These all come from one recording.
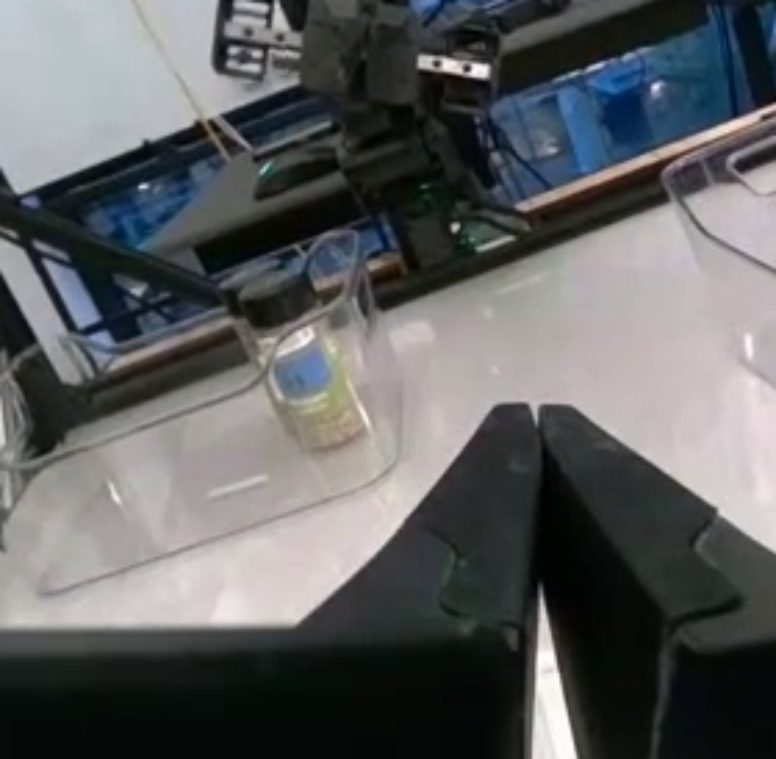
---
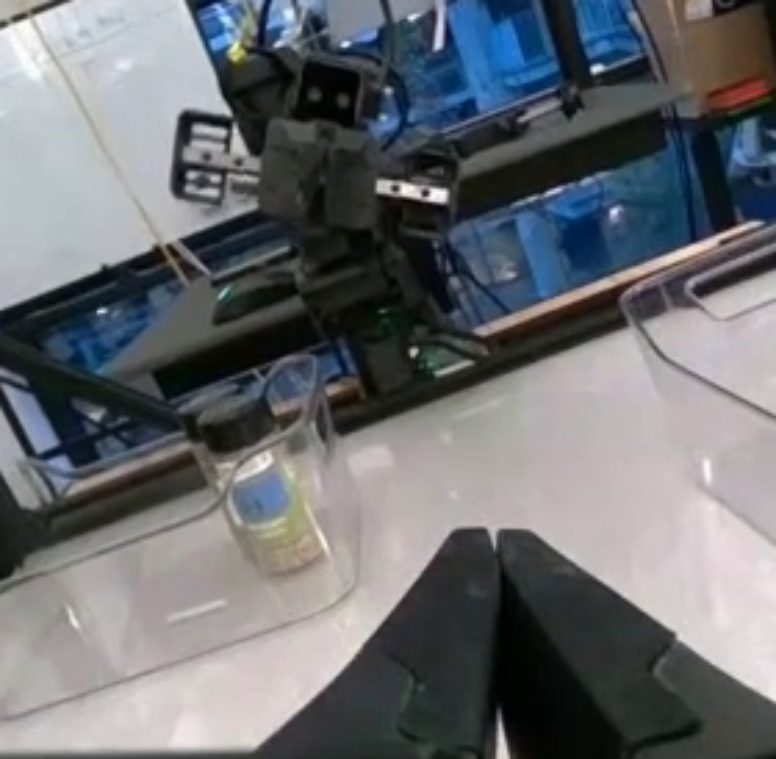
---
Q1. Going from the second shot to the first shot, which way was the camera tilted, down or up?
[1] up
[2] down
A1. [2] down

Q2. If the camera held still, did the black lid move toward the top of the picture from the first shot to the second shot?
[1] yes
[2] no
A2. [2] no

